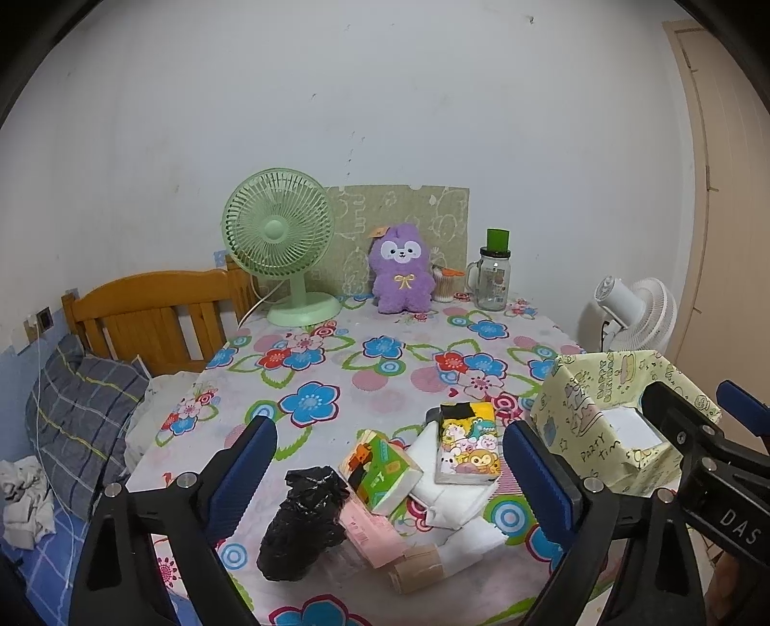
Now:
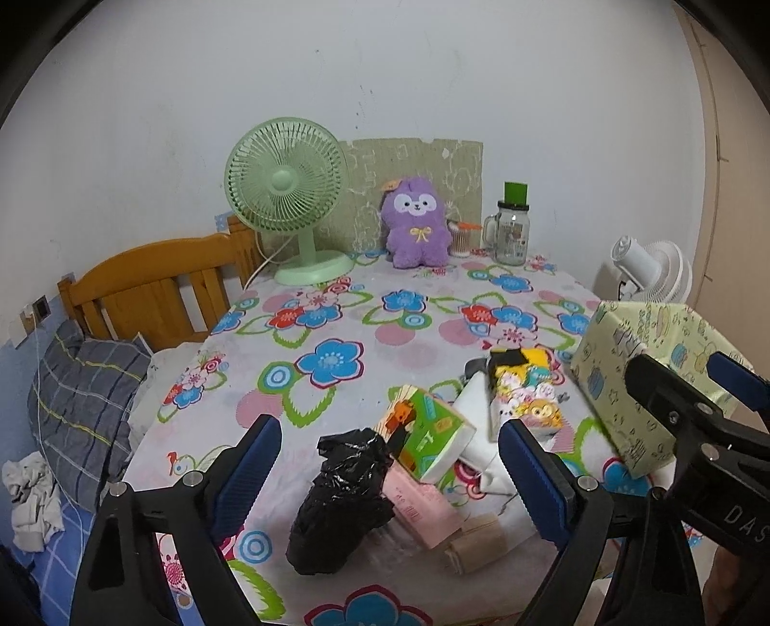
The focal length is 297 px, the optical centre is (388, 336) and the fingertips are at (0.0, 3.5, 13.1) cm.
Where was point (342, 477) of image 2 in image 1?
[302, 503]
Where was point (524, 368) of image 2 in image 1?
[470, 421]
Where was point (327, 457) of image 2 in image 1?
[292, 487]
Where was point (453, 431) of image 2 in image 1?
[400, 473]
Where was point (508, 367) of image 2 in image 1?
[455, 420]
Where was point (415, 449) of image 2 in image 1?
[369, 485]
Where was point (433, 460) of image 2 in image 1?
[383, 496]
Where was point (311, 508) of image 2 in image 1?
[277, 526]
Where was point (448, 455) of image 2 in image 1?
[396, 493]
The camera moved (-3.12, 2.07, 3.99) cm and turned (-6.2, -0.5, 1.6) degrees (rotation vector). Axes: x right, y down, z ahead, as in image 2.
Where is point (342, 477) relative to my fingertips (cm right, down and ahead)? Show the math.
Match in image 1: (302, 503)
Lens distortion: too large to triangulate
Estimated depth ≈ 15.9 cm
Right of the camera ≈ -2.7 cm
Down from the camera ≈ 8.2 cm
From the fingertips = (right, down, depth) − fingertips = (-2.7, 8.2, 15.9) − (0.0, 3.5, 13.1) = (-2.7, 4.7, 2.8) cm
Between the fingers? no
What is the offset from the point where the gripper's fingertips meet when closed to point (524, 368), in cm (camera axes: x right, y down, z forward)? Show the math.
Match in image 1: (470, 421)
Lens distortion: too large to triangulate
Estimated depth ≈ 21.9 cm
Right of the camera ≈ 10.9 cm
Down from the camera ≈ 2.6 cm
From the fingertips = (right, down, depth) − fingertips = (10.9, 2.6, 21.9) − (0.0, 3.5, 13.1) = (10.9, -0.9, 8.8) cm
Between the fingers? no
